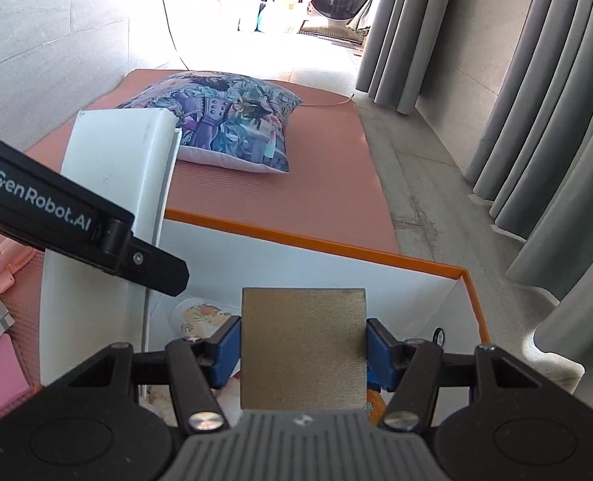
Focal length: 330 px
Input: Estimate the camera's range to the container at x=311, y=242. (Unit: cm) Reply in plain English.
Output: About 27.1 cm from the camera.
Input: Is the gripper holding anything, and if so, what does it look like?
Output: Yes, a brown, square-faced block or box.
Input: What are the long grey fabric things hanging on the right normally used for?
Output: They are curtains, normally used to block light or give privacy.
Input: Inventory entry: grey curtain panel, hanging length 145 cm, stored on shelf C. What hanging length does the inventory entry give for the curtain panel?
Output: 145 cm
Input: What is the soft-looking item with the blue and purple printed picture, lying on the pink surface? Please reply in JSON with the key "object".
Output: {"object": "pillow"}
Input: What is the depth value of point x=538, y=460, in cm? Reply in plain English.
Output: Somewhere near 3.5 cm.
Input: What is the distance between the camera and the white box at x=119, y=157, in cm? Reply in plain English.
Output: It's 14.0 cm away.
